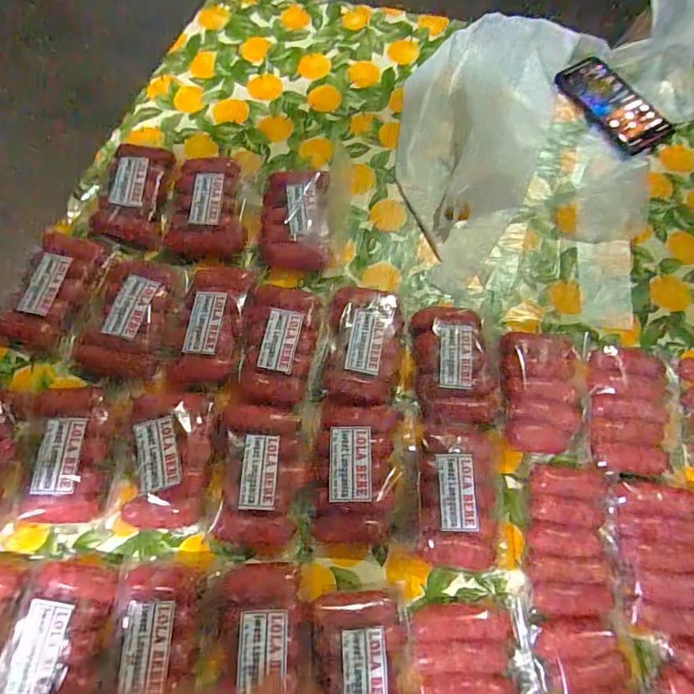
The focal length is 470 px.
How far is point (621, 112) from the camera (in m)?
0.638
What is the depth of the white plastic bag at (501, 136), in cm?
61.7
